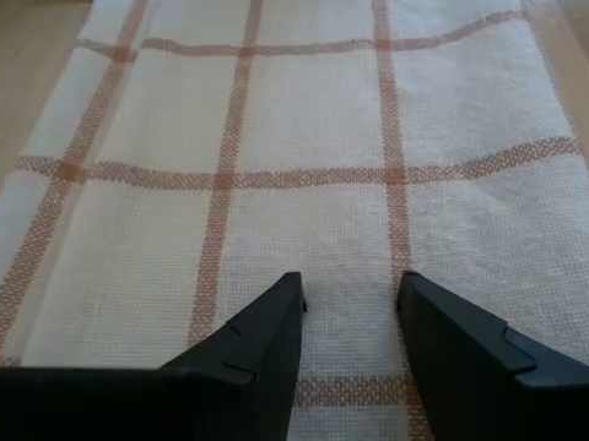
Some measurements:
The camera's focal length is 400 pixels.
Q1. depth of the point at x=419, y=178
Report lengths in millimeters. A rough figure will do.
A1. about 131 millimetres

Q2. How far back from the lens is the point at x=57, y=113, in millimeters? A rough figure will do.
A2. about 156 millimetres

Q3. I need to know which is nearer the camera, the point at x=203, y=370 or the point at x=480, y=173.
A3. the point at x=203, y=370

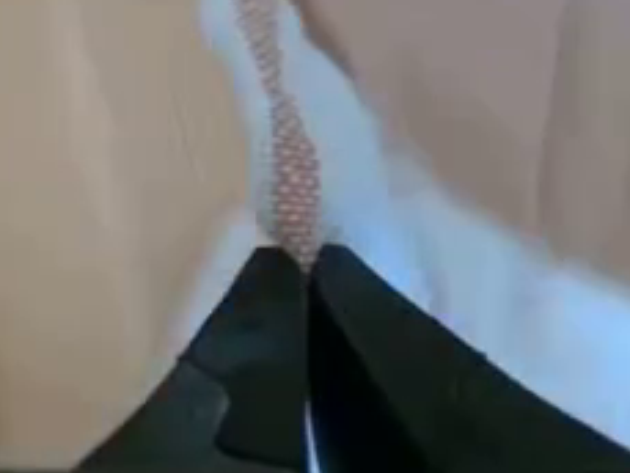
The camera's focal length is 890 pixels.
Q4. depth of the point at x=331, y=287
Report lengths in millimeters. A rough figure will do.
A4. about 92 millimetres

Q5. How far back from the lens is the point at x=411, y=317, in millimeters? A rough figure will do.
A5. about 86 millimetres

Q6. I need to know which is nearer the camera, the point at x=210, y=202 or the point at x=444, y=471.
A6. the point at x=444, y=471

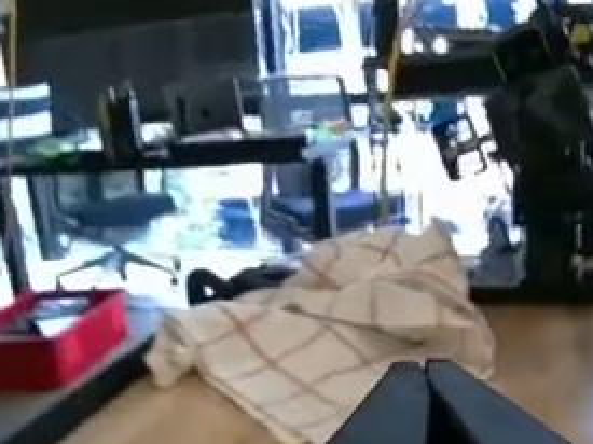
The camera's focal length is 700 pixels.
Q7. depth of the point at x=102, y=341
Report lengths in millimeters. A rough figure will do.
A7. about 2911 millimetres

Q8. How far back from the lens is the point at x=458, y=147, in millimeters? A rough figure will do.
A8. about 607 millimetres

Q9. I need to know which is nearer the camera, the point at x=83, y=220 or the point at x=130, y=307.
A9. the point at x=130, y=307

